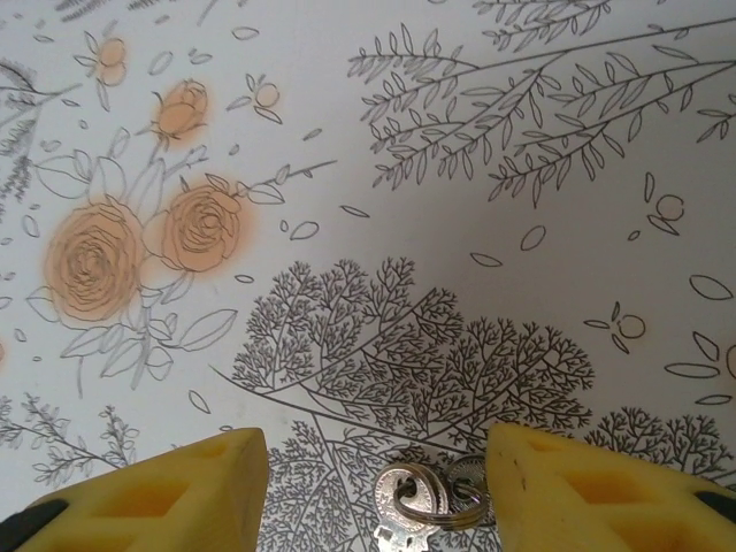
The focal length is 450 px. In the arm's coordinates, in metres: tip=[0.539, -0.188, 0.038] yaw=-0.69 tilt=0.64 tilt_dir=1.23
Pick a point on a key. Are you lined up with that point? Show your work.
Key: pixel (397, 534)
Spot straight below the gripper: (395, 429)
Error right in the picture ≈ 0.000 m
Error up in the picture ≈ -0.025 m
Picture right, in the arm's axes = (cos(yaw), sin(yaw)) = (cos(-0.69), sin(-0.69)) = (0.771, -0.637)
Picture up, in the arm's axes = (-sin(yaw), cos(yaw)) = (0.637, 0.771)
Move = error right * picture right + error up * picture up = 0.000 * (0.771, -0.637) + (-0.025) * (0.637, 0.771) = (-0.016, -0.019) m
New position = tip + move = (0.539, -0.188) + (-0.016, -0.019) = (0.523, -0.207) m
Distance to move = sqrt((-0.016)^2 + (-0.019)^2) = 0.025 m
Lined up (within 0.02 m)? 0.025 >= 0.02, so no
